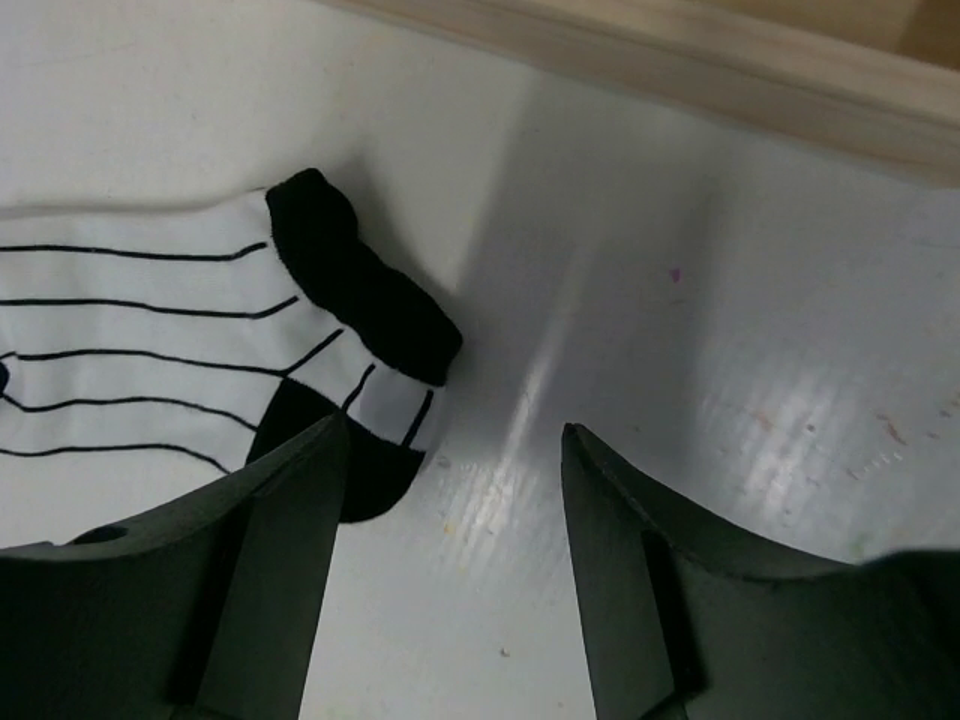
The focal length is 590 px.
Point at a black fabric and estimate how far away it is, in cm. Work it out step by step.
Pixel: (398, 321)
Edges: (275, 187), (443, 383)
Size in pixels = √((443 − 275)² + (383 − 187)²) = 258 px
Actual size ≈ 6.6 cm
Distance = focal length × actual size ÷ size in pixels = 590 × 6.6 ÷ 258 = 15.1 cm
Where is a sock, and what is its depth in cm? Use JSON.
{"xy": [198, 333], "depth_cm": 17.7}
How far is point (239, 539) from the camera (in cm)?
8.3
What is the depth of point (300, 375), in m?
0.165
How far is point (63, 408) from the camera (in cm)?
19.5
